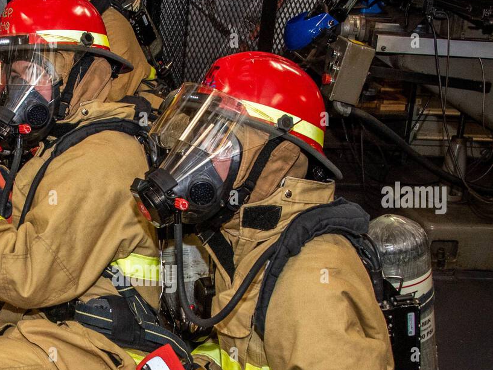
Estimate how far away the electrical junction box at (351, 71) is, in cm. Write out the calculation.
Edges: (355, 40), (333, 102)
Real size: about 29.9 cm
Apparent size = sqrt((355 - 333)^2 + (102 - 40)^2) = 66 px
Focal length: about 830 px
Depth = focal length * real size / apparent size = 830 * 29.9 / 66 = 376.0 cm
